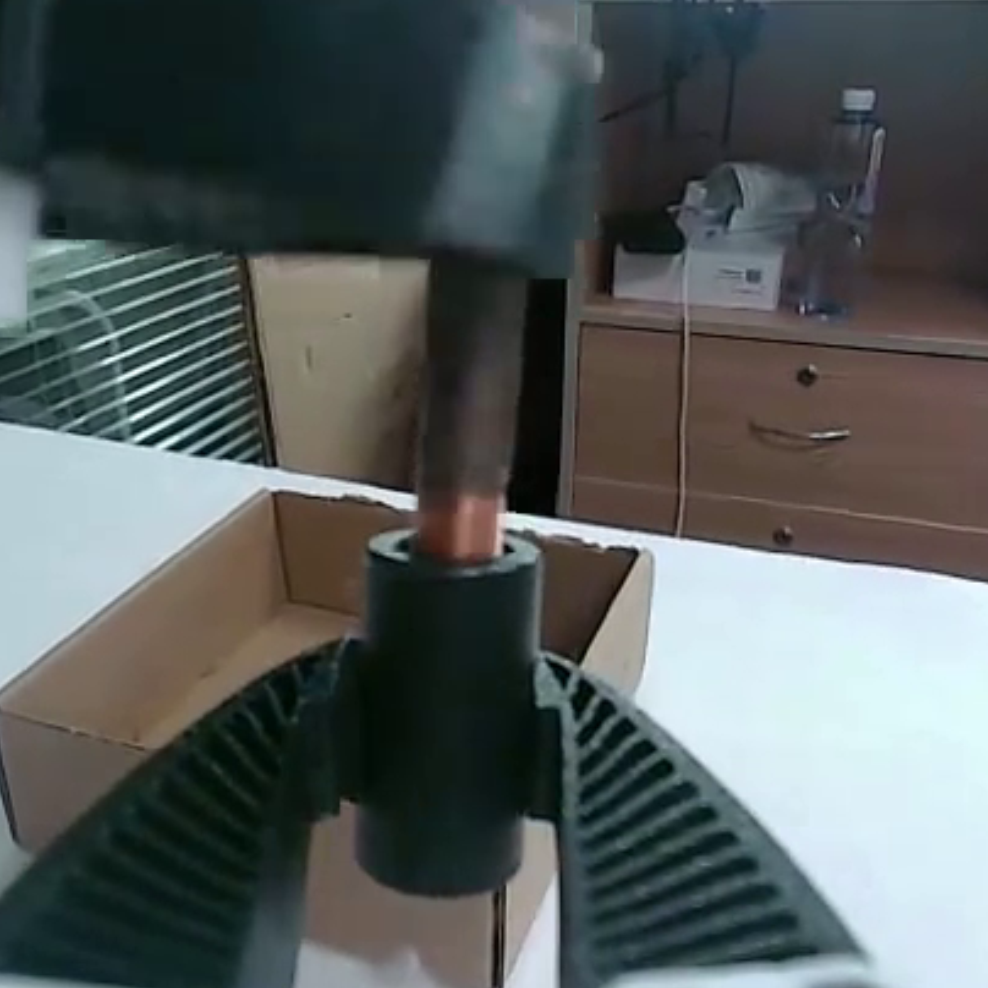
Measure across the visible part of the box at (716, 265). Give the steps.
Physical size ≈ 25.3 cm
Edges: (614, 257), (780, 271)
Apparent size = √((780 - 614)² + (271 - 257)²) = 167 px
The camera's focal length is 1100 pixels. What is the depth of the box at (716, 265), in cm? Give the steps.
Depth = focal length · physical size / apparent size = 1100 · 25.3 / 167 = 166.6 cm
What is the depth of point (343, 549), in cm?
41.7
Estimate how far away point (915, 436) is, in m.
1.600
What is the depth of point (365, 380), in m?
1.872
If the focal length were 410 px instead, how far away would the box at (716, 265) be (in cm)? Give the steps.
Depth = focal length · physical size / apparent size = 410 · 25.3 / 167 = 62.1 cm
